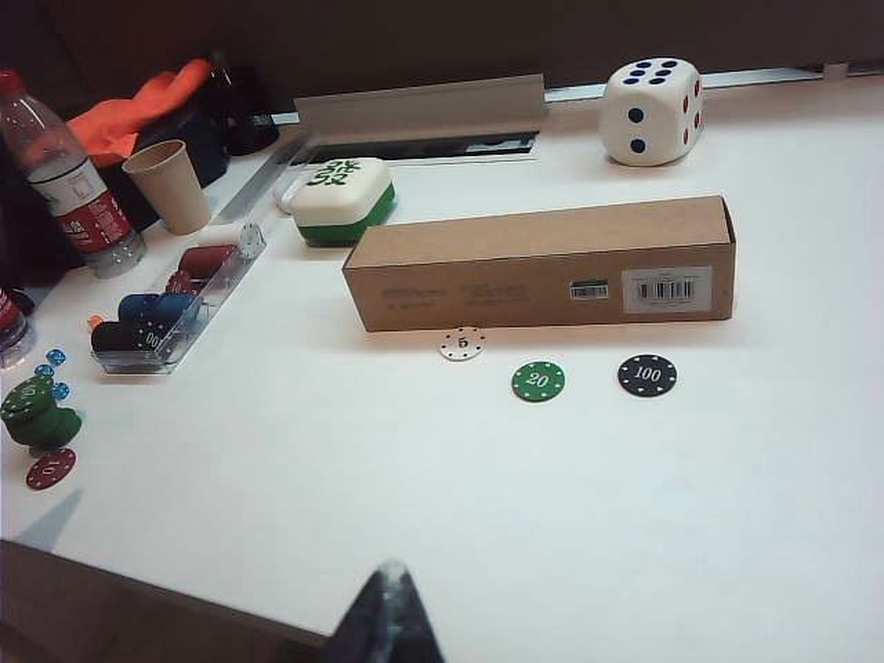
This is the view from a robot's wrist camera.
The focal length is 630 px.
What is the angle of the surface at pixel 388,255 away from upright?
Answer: 90 degrees
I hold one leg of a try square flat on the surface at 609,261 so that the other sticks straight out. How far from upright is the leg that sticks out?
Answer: 86 degrees
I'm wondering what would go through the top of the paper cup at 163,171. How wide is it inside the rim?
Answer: 2.3 in
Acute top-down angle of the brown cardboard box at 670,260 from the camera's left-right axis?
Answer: 12 degrees
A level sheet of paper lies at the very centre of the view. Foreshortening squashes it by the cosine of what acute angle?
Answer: 51 degrees
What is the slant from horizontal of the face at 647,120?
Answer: 89 degrees
